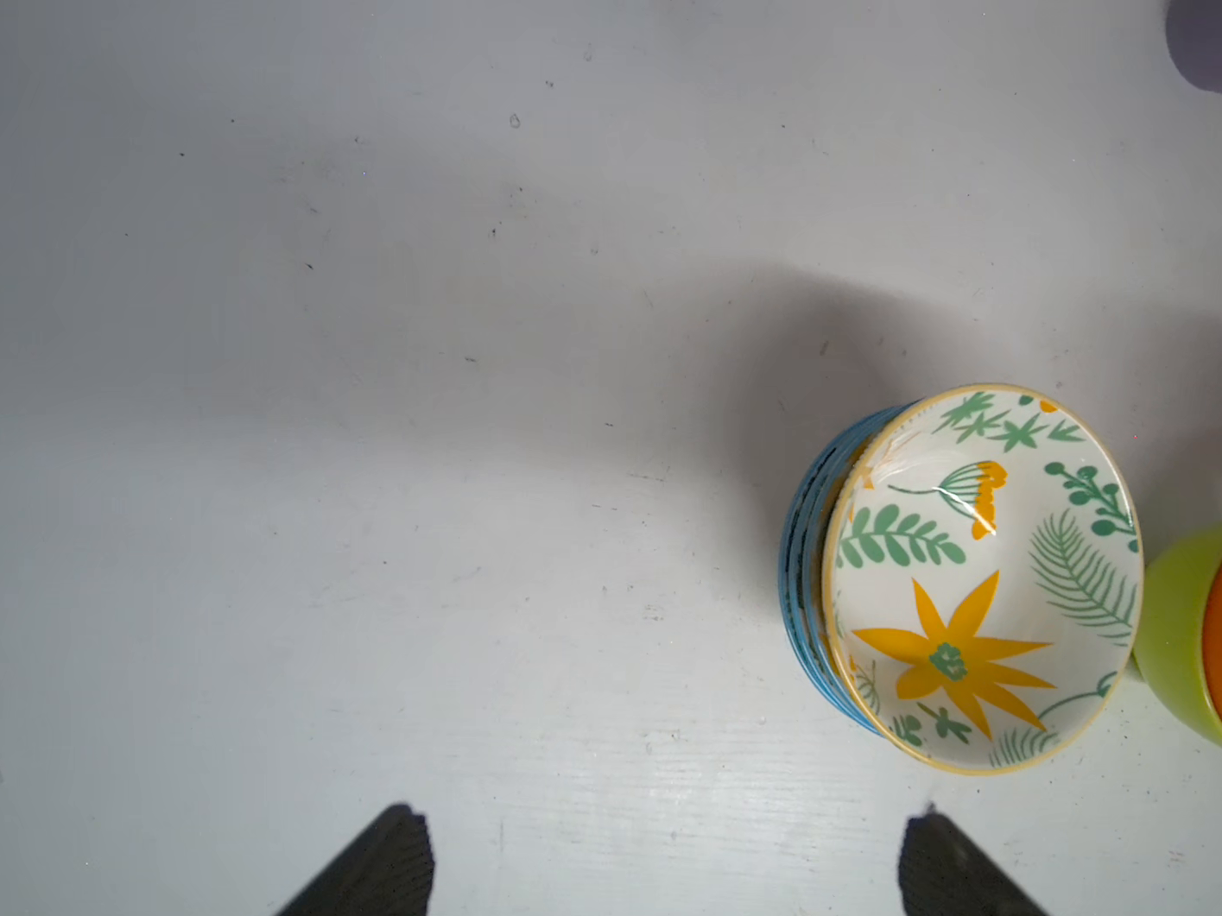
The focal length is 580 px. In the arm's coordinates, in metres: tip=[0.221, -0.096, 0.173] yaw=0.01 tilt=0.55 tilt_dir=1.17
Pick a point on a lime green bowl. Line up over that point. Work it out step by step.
Lime green bowl: at (1170, 628)
Spot straight below the gripper: (582, 645)
Error right in the picture ≈ 0.270 m
Error up in the picture ≈ 0.002 m
Picture right, in the arm's axes = (cos(yaw), sin(yaw)) = (cos(0.01), sin(0.01)) = (1.000, 0.010)
Picture up, in the arm's axes = (-sin(yaw), cos(yaw)) = (-0.010, 1.000)
Move = error right × picture right + error up × picture up = 0.270 × (1.000, 0.010) + 0.002 × (-0.010, 1.000) = (0.270, 0.005) m
Goal = tip + move = (0.221, -0.096) + (0.270, 0.005) = (0.491, -0.091) m
Distance to move = √(0.270² + 0.005²) = 0.270 m
Lined up before moving (within 0.02 m)? 0.270 ≥ 0.02, so no
